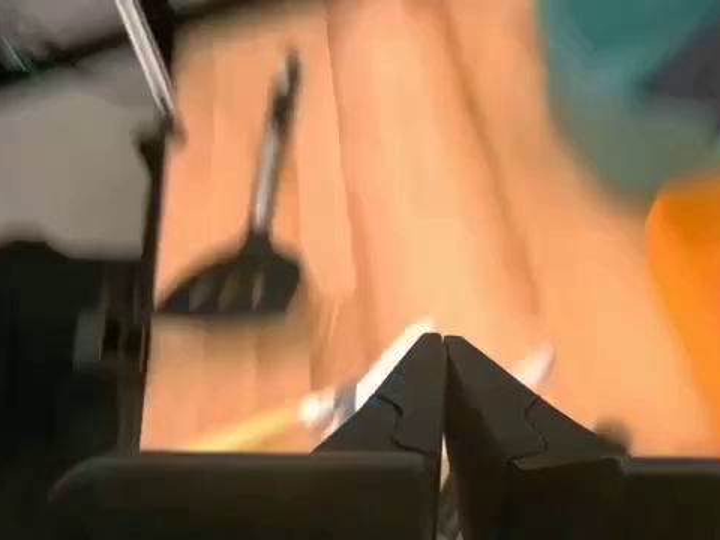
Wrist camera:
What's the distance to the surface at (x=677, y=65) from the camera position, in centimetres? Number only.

37.7

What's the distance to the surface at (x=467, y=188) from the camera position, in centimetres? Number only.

41.2

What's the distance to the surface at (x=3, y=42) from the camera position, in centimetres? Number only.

66.7

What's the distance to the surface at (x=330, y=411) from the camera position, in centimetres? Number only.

36.4

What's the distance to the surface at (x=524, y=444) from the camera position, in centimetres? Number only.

6.0

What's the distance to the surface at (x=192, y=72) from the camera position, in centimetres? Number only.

59.4

